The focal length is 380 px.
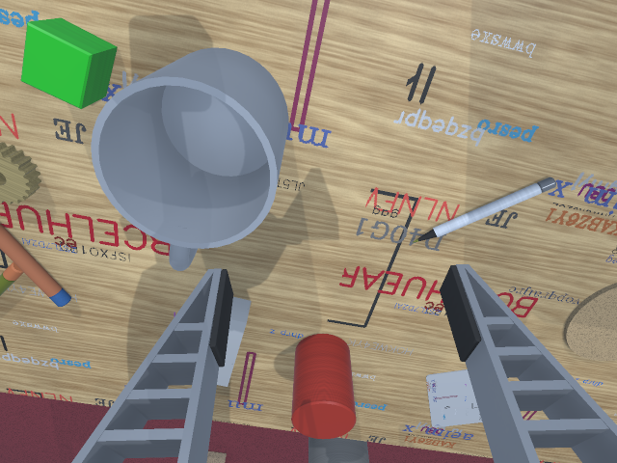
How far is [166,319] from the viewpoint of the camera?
31.6cm

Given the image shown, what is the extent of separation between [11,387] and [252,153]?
0.348 m

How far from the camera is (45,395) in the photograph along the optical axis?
0.375m

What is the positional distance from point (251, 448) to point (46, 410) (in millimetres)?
893

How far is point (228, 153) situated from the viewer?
0.233 metres

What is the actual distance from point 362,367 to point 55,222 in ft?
0.888

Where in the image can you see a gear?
[16, 176]

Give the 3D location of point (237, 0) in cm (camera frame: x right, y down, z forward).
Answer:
(-3.6, -11.7, 19.3)

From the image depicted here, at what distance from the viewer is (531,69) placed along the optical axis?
8.19 inches

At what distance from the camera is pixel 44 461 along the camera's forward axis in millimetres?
1858

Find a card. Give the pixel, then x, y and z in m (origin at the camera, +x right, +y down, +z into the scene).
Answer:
[451, 399], at (0.137, 0.161, 0.366)

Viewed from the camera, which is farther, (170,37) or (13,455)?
(13,455)

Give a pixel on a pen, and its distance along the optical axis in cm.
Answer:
[490,208], 24.7 cm

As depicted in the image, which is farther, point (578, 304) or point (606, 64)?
point (578, 304)

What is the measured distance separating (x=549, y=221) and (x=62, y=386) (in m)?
0.442

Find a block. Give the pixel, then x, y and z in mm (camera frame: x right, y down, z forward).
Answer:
[67,62], at (-116, -81, 183)

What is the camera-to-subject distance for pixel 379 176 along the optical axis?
0.243 m

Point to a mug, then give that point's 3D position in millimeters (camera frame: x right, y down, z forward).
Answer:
(194, 150), at (-69, -49, 232)

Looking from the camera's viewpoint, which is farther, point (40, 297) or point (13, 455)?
point (13, 455)

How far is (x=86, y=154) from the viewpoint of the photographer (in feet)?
0.783

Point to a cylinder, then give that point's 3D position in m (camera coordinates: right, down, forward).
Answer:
(323,388), at (0.011, 0.113, 0.276)

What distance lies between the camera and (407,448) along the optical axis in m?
1.740

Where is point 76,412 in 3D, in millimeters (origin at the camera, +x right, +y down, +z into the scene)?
(-990, 772, 1630)
